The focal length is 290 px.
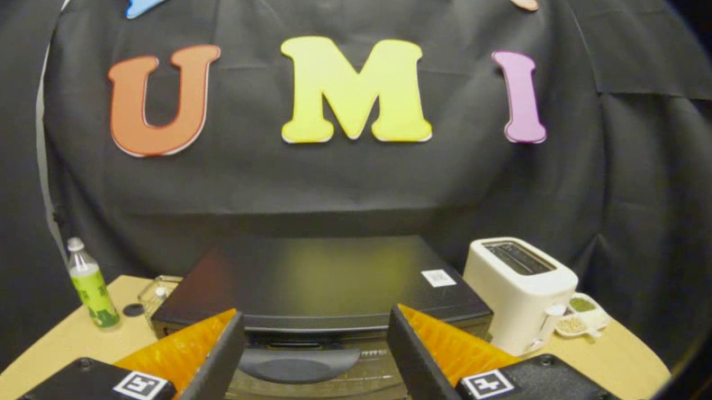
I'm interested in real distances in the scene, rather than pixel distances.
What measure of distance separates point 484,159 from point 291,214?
0.482 metres

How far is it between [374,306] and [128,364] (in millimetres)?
220

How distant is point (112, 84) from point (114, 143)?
0.636ft

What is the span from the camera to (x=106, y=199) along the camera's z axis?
1.741 feet

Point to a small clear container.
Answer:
(157, 295)

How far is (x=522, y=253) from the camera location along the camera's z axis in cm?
43.4

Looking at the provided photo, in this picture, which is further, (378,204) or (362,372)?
(378,204)

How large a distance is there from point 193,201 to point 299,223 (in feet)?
0.788

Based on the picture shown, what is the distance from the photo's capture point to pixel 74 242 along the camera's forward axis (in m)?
0.305

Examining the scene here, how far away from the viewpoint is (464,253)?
0.700 meters

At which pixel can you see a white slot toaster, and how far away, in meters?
(518, 287), 0.336 meters

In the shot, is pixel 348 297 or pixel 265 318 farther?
pixel 348 297

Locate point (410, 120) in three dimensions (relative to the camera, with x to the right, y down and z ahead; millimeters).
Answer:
(128, -210, 651)

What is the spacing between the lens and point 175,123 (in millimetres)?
557

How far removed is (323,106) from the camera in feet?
2.048

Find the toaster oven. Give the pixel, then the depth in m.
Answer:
(318,295), 0.272 m

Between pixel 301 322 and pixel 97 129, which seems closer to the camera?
pixel 301 322

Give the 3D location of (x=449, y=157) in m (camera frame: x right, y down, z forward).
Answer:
(0.221, -0.113, 0.661)

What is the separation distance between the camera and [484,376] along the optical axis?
0.070m

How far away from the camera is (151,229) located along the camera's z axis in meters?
0.560
